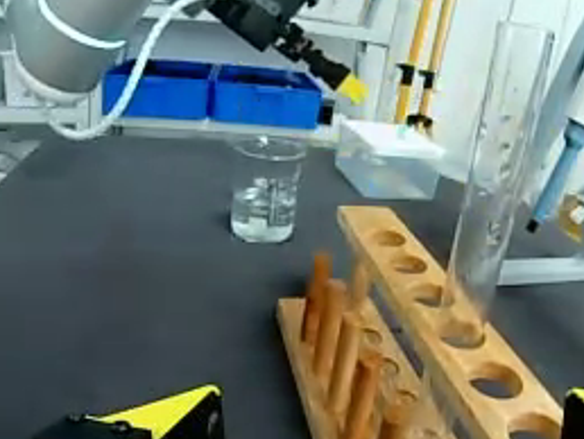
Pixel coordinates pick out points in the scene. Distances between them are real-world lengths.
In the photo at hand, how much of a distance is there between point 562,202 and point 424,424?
2.236m

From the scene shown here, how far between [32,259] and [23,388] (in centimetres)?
15.3

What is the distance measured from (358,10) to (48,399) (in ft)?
5.715

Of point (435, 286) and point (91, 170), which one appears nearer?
point (435, 286)

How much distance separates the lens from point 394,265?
243 millimetres

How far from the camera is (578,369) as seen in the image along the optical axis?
28.6cm

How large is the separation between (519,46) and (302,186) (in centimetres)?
44.8

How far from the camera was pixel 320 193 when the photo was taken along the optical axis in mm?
564

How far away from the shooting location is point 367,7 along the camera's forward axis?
2.046 m

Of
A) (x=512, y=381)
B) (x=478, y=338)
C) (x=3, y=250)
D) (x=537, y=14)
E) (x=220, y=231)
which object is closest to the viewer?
(x=512, y=381)

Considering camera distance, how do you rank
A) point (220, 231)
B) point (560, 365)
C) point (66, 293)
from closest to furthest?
1. point (560, 365)
2. point (66, 293)
3. point (220, 231)

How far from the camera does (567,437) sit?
0.087 meters

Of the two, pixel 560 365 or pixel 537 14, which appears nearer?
pixel 560 365

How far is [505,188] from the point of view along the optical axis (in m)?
0.152

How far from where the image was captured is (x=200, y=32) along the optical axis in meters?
2.160

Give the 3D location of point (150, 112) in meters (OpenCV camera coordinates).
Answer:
(-0.539, -0.393, 1.704)

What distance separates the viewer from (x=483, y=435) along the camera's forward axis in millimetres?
134

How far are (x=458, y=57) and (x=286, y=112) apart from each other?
3.936ft

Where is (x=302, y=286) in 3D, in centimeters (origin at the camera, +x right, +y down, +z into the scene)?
(0.7, 5.2, 37.3)

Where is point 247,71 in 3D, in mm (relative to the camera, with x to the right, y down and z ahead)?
(-224, -685, 2159)

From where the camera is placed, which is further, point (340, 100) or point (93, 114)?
point (340, 100)

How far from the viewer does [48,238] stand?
0.395m

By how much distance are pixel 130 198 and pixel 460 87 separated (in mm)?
2353
